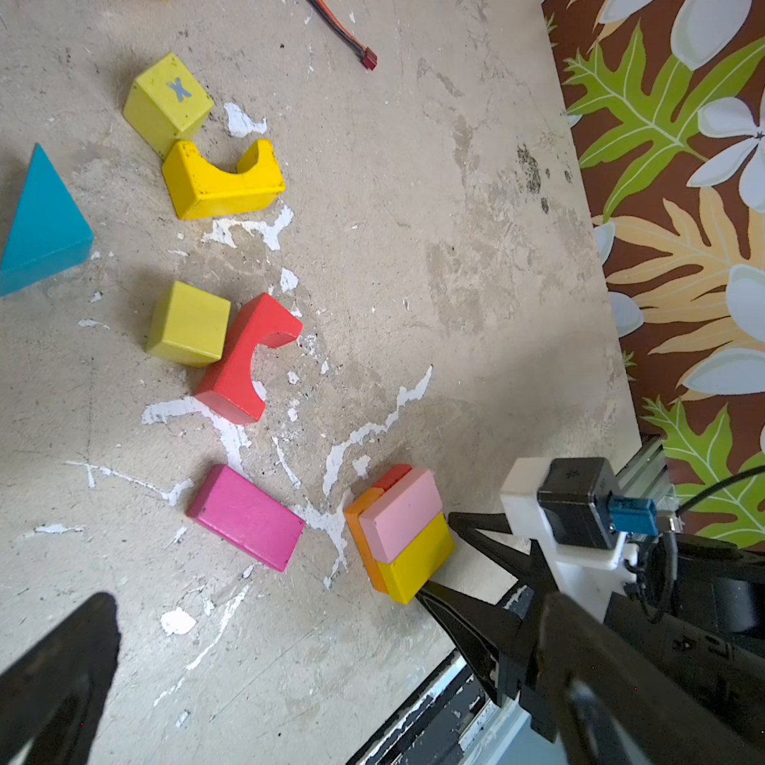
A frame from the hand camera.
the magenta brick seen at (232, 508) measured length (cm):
6.2
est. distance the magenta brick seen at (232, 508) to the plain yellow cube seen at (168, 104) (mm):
193
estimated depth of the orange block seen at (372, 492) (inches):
11.4
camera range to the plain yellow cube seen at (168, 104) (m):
0.214
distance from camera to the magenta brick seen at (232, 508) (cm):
22.3
